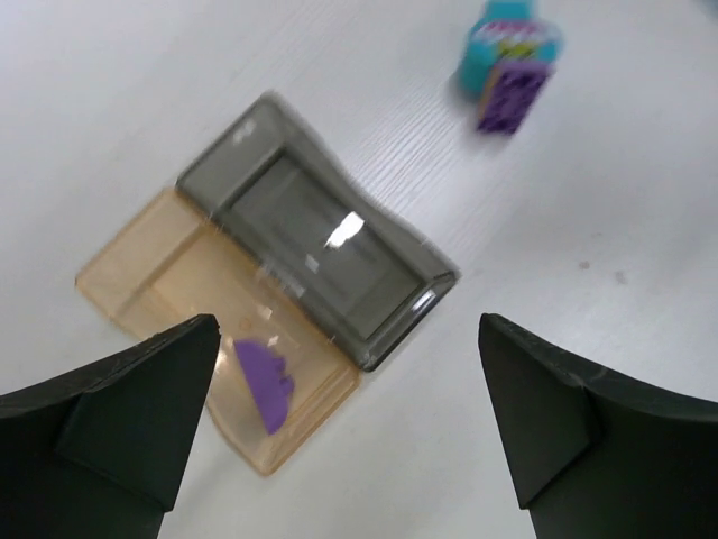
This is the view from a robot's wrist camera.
- If you cut the picture in two and binned the half with the part of the amber container at pixel (146,270), which half, right or left, did you bin?
- left
- Suppose a hand presses on the camera-view left side of the purple lego at pixel (264,382) and shoves it sideways; will the purple lego at pixel (264,382) go toward the gripper or away from the gripper?
- toward the gripper
- Would cropping away the right half of this picture keep the part of the amber container at pixel (146,270) in view?
- yes
